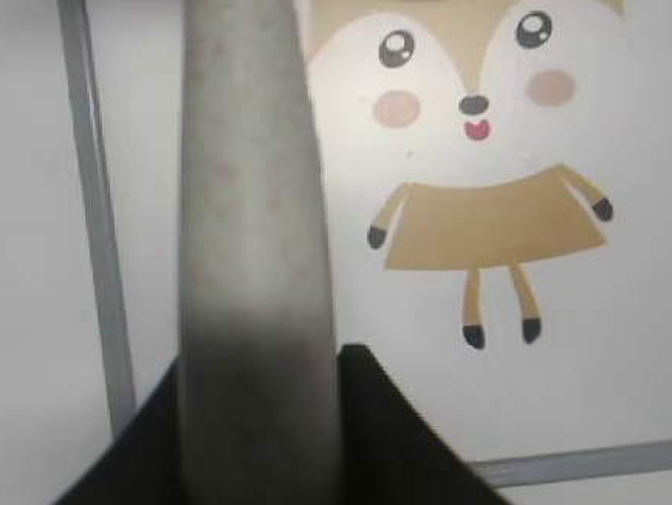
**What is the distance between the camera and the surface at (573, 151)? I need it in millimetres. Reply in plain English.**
Looks like 219 millimetres.

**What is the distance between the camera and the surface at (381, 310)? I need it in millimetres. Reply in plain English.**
Looks like 218 millimetres.

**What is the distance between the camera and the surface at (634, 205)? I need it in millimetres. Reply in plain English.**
Looks like 219 millimetres.

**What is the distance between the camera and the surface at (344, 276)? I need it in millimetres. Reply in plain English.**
Looks like 218 millimetres.

